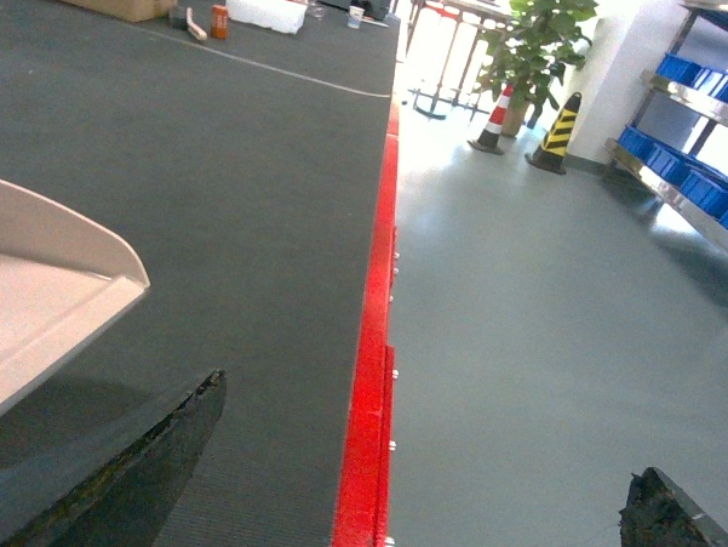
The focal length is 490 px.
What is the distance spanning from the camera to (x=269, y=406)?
0.42 m

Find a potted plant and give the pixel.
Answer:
(534, 39)

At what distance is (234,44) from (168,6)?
267 mm

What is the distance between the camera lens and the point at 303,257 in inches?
25.70

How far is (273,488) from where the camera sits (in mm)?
354

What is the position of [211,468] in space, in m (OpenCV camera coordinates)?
(-0.108, 0.139, 0.347)

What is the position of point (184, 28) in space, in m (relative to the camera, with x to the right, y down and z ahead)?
(-0.548, -0.751, 1.504)

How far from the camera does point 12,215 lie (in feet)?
1.08

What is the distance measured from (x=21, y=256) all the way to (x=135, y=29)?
1256 millimetres

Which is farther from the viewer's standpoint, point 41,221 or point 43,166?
point 43,166

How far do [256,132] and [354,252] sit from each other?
0.43m

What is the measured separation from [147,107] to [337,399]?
2.537ft

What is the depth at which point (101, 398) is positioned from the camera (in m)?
0.38

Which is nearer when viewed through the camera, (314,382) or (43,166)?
(314,382)

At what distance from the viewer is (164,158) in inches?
31.33

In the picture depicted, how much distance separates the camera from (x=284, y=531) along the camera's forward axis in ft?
1.09

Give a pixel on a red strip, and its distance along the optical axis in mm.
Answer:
(368, 402), 462 mm

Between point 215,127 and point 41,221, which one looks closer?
point 41,221

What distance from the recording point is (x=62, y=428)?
0.35 meters
